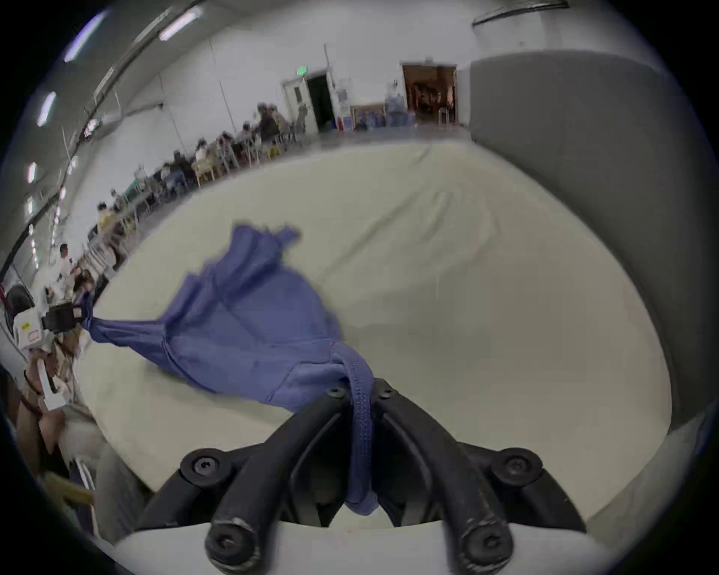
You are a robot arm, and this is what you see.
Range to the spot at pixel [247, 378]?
20.8 cm
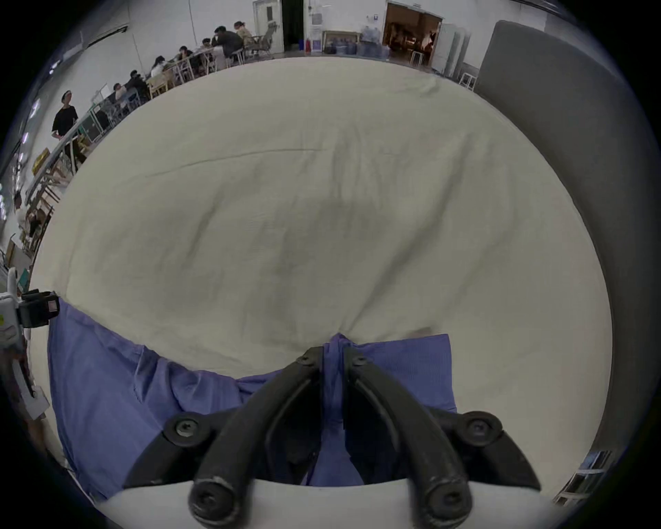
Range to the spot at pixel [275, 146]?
18.5 cm
